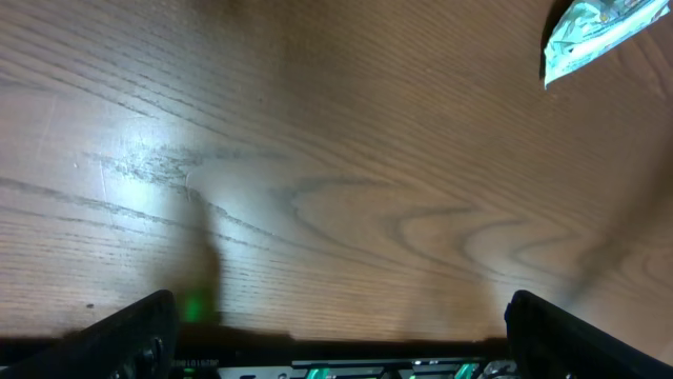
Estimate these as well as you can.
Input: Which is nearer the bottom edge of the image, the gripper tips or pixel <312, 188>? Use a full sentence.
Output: The gripper tips are nearer the bottom of the image than pixel <312, 188>.
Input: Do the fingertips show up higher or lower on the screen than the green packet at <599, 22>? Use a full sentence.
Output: The fingertips are lower in the photo.
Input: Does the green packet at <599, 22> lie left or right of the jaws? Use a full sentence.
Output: Relative to my fingers, the green packet at <599, 22> is on my right.
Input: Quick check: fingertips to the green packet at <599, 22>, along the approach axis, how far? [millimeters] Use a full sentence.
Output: The along-axis distance from the fingertips to the green packet at <599, 22> works out to 245 millimeters.
